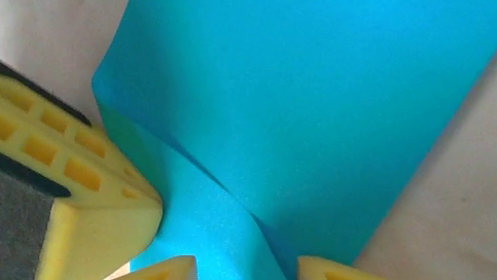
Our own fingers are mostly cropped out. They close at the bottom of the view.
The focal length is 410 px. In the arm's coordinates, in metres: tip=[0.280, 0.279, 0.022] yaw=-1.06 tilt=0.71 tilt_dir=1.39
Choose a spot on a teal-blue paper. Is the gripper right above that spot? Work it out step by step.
Teal-blue paper: pixel (314, 21)
Going straight down, the gripper lands at: (271, 262)
Gap right in the picture ≈ 0.012 m
Gap up in the picture ≈ 0.059 m
Picture right, in the arm's axes = (cos(yaw), sin(yaw)) = (cos(-1.06), sin(-1.06)) = (0.489, -0.872)
Picture up, in the arm's axes = (-sin(yaw), cos(yaw)) = (0.872, 0.489)
Move = gap right · picture right + gap up · picture up = 0.012 · (0.489, -0.872) + 0.059 · (0.872, 0.489) = (0.057, 0.018) m
Target = tip + move = (0.280, 0.279) + (0.057, 0.018) = (0.337, 0.297) m
Distance to move = √(0.057² + 0.018²) = 0.060 m
Lined up (within 0.02 m)? 0.060 ≥ 0.02, so no
